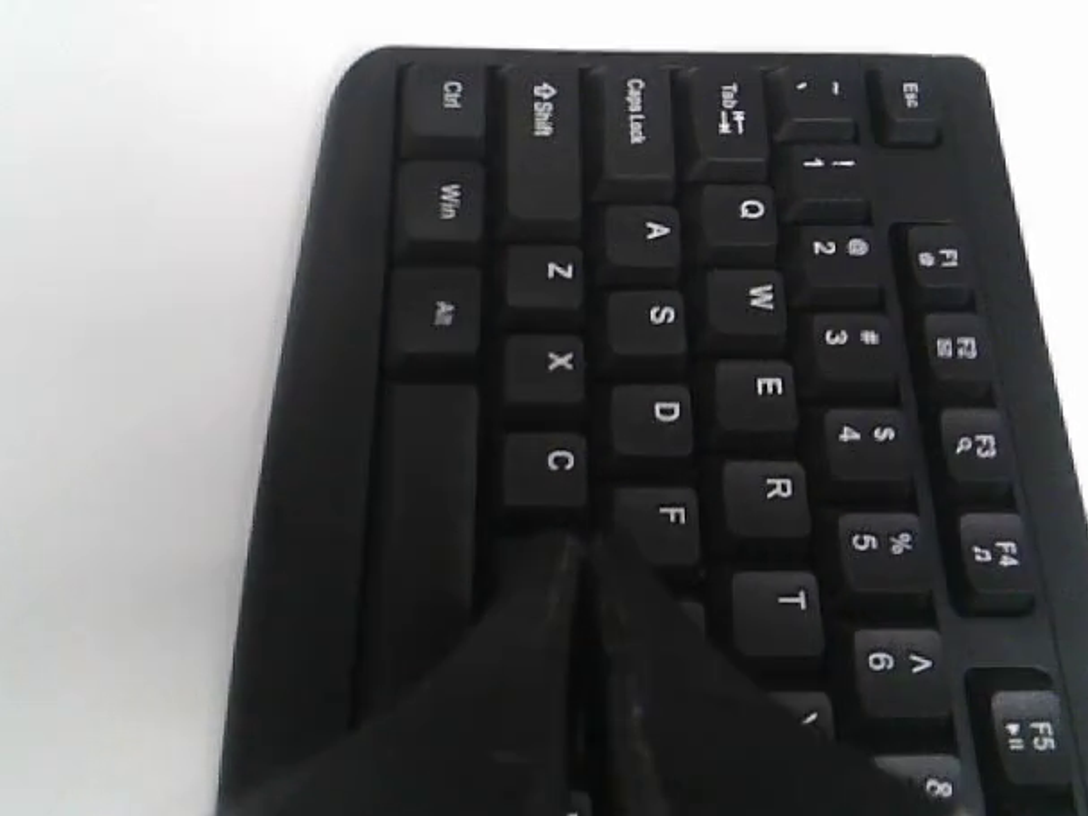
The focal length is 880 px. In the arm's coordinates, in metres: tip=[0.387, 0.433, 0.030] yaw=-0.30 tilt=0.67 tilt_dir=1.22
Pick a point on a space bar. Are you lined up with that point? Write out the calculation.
Space bar: at (420, 555)
Spot straight below the gripper: (572, 648)
Gap right in the image ~ -0.025 m
Gap up in the image ~ 0.015 m
Image right, in the arm's axes = (cos(yaw), sin(yaw)) = (cos(-0.30), sin(-0.30)) = (0.955, -0.296)
Image up, in the arm's axes = (-sin(yaw), cos(yaw)) = (0.296, 0.955)
Move = gap right * image right + gap up * image up = -0.025 * (0.955, -0.296) + 0.015 * (0.296, 0.955) = (-0.019, 0.022) m
Target = tip + move = (0.387, 0.433) + (-0.019, 0.022) = (0.368, 0.455) m
Distance to move = sqrt((-0.019)**2 + 0.022**2) = 0.029 m
Lined up (within 0.02 m)? 0.029 >= 0.02, so no
